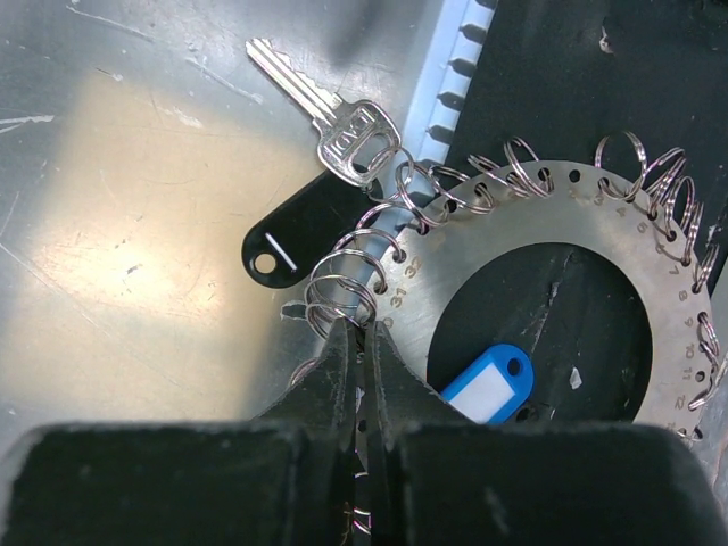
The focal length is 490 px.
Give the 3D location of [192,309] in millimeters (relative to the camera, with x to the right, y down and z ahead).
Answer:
(-53, 11, 152)

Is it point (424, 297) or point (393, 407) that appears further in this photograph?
point (424, 297)

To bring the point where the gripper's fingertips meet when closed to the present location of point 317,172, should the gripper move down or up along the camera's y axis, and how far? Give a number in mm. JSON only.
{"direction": "up", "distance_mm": 49}

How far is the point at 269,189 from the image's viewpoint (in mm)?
150

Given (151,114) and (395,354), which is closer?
(395,354)

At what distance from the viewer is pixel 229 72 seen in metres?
0.143

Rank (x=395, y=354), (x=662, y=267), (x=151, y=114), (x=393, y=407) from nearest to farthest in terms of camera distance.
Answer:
(x=393, y=407)
(x=395, y=354)
(x=151, y=114)
(x=662, y=267)

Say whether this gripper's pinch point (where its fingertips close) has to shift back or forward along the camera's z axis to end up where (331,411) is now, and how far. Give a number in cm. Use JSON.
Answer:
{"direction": "back", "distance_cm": 6.8}

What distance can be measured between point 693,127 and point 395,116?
110mm

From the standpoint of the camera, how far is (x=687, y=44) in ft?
0.549

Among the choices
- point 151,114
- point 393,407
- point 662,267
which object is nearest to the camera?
point 393,407

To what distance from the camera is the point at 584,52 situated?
0.160 m

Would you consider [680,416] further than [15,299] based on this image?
Yes

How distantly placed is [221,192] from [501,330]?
104mm

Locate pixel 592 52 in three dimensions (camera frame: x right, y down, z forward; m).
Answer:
(0.076, -0.073, 0.161)

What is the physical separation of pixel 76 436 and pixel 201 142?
12.5cm

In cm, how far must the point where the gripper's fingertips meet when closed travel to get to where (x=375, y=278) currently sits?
1.7

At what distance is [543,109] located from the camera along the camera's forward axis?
0.527 ft

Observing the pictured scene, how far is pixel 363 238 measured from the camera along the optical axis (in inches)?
6.06

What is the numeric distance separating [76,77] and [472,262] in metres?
0.127

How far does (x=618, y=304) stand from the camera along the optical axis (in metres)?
0.179

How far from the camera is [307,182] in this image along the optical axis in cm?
15.2

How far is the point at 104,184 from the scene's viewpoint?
142mm

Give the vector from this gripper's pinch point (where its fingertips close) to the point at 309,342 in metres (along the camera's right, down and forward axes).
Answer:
(-0.017, 0.005, 0.011)

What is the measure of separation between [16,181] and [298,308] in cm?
8.8

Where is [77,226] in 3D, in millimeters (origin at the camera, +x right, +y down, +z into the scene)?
(-83, -13, 142)

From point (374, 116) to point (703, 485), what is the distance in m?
0.138
